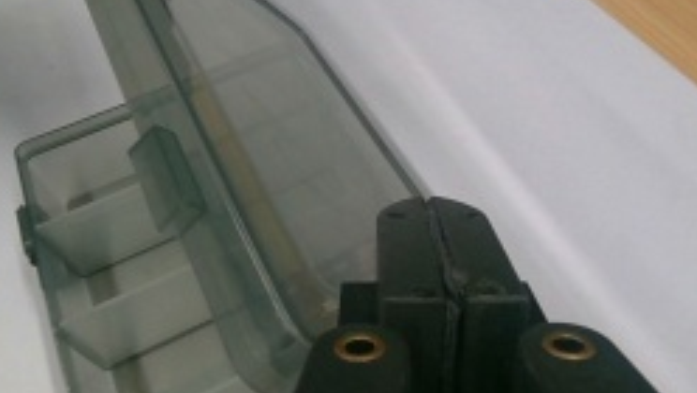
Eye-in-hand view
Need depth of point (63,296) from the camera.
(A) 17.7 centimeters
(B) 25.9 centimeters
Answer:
B
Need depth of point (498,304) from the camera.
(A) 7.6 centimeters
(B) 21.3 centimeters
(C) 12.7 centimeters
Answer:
A
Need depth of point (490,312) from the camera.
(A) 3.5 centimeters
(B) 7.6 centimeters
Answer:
B
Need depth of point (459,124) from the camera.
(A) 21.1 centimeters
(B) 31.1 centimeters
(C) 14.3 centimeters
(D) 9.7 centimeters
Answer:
B
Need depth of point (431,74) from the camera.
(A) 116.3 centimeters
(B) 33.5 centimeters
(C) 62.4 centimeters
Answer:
B
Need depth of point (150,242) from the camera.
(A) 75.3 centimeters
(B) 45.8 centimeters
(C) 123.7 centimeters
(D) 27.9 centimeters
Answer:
D
